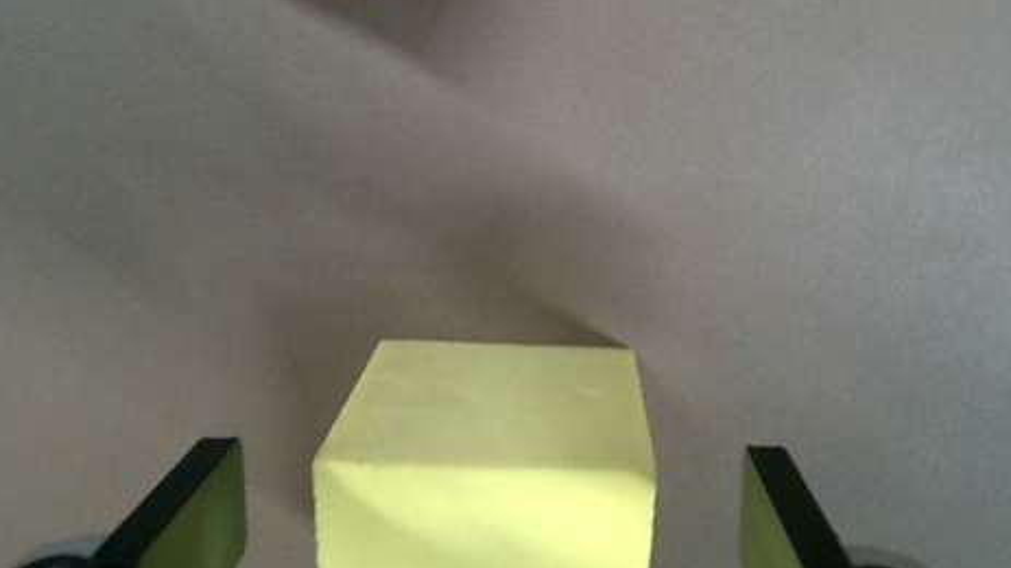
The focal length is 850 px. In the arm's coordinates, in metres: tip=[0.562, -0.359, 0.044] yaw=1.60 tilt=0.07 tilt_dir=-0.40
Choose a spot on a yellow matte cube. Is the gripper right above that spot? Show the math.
Yellow matte cube: pixel (485, 516)
Going straight down, the gripper lands at: (495, 486)
Gap right in the image ≈ -0.001 m
Gap up in the image ≈ 0.000 m
Image right, in the arm's axes = (cos(yaw), sin(yaw)) = (cos(1.60), sin(1.60)) = (-0.029, 1.000)
Image up, in the arm's axes = (-sin(yaw), cos(yaw)) = (-1.000, -0.029)
Move = gap right × image right + gap up × image up = -0.001 × (-0.029, 1.000) + 0.000 × (-1.000, -0.029) = (0.000, -0.001) m
New position = tip + move = (0.562, -0.359) + (0.000, -0.001) = (0.562, -0.360) m
Length of the move = √(0.000² + (-0.001)²) = 0.001 m
Lined up (within 0.02 m)? 0.001 < 0.02, so yes
